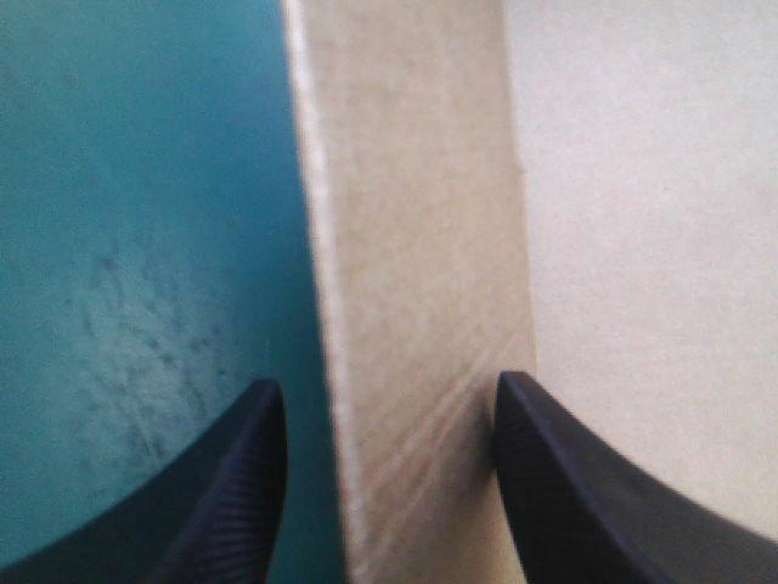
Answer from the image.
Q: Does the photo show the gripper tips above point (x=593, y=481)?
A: Yes
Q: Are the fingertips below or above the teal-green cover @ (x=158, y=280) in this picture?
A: Below
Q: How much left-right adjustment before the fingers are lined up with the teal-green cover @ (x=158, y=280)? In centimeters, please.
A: 7.0cm to the left
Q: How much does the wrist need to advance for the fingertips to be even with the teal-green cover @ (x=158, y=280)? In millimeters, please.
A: Approximately 70mm
